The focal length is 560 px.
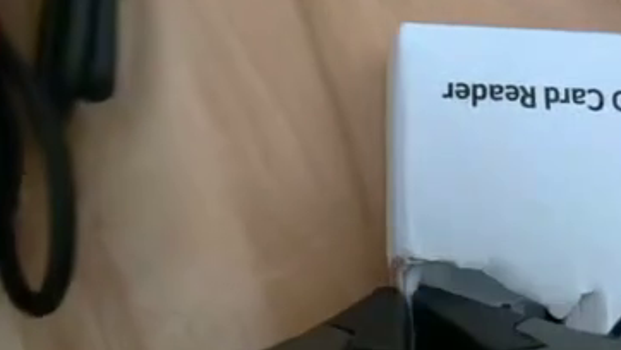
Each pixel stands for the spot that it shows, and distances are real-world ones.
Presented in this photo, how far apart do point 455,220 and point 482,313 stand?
2.5 cm

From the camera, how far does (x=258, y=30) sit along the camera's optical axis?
12.2 cm

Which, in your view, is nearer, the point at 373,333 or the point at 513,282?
the point at 373,333

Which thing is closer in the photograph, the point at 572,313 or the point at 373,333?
the point at 373,333

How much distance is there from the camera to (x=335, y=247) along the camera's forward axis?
0.387 ft

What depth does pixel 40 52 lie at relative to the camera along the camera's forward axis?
0.115 metres

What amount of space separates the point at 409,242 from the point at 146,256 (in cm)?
5.4

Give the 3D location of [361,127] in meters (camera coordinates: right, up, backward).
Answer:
(0.011, 0.010, -0.121)

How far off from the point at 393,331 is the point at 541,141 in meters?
0.056

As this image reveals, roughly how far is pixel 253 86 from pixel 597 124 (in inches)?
2.87

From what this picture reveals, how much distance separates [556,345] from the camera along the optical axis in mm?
61

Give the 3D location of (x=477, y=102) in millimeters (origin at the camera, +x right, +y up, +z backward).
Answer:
(34, 15, -111)

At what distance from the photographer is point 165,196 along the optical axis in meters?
0.118

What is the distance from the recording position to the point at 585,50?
0.114 m

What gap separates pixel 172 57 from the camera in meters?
0.121

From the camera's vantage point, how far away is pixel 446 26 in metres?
0.113

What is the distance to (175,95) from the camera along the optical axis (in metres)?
0.120

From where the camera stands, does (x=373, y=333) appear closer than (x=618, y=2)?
Yes

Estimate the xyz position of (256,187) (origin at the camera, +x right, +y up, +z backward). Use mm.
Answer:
(-11, -3, -119)

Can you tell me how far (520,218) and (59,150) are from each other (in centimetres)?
9.1
